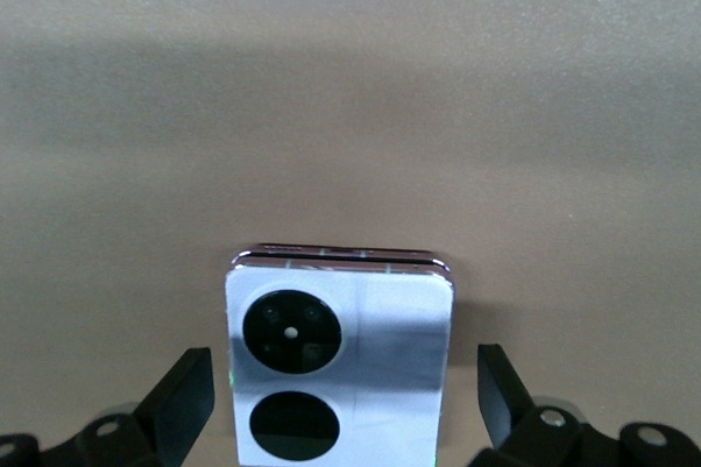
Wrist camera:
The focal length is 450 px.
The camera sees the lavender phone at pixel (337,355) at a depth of 5.7 in.
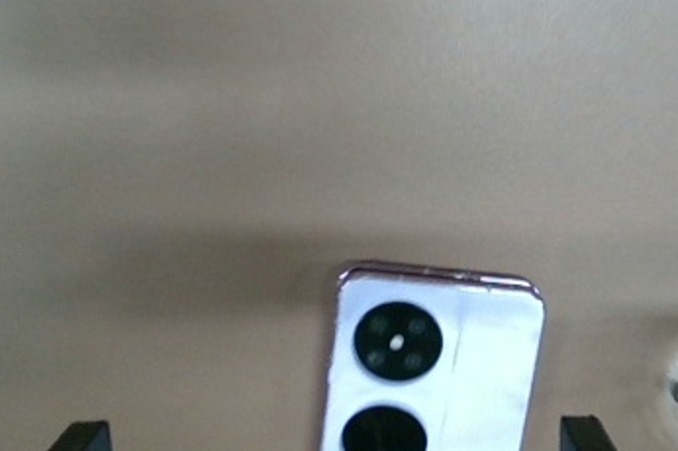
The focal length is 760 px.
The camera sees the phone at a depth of 10.8 in.
